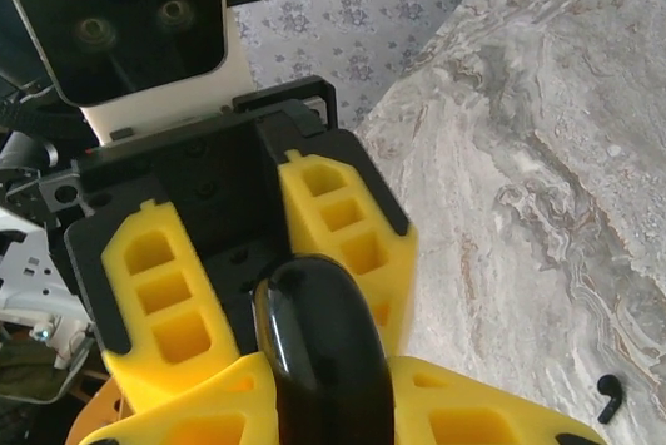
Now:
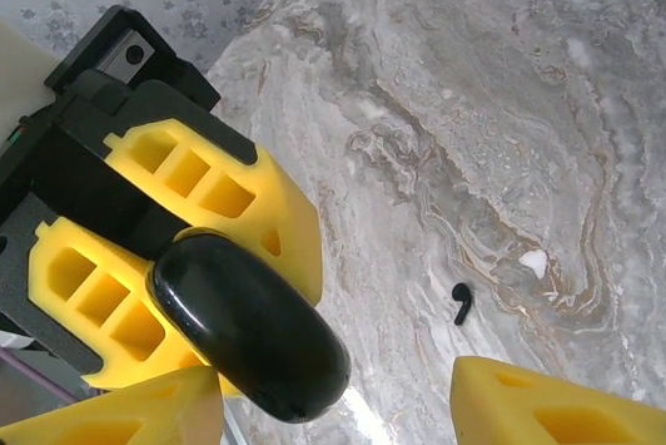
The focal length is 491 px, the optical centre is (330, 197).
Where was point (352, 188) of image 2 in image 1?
[497, 245]
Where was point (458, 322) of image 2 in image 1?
[604, 420]
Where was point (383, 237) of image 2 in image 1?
[525, 304]
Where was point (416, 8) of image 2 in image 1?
[586, 51]
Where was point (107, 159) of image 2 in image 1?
moved
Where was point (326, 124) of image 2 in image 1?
[476, 174]
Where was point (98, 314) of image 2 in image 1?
moved
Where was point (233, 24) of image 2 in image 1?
[398, 66]
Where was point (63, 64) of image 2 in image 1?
moved
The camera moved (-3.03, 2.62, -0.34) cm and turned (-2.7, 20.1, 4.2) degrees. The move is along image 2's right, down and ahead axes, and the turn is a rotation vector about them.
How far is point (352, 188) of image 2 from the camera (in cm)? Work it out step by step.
Same point in image 1: (497, 245)
Lens distortion: small
Without the rotation = (497, 245) rotated by (2.7, -20.1, -4.2) degrees = (321, 214)
Shift in x = 321 − 352 = -31 px
Pixels from centre = 321 − 330 = -9 px
Depth = (focal length × move right − pixels from centre × move ahead) / shift = (491 × (-3.03) − (-9) × (-0.34)) / (-31) = (-1487.73 − 3.06) / (-31) = -1490.79 / (-31) = 48.1 cm
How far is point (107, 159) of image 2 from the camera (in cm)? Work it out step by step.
Same point in image 1: it moved, so can't triangulate
Estimated depth ≈ 12.2 cm
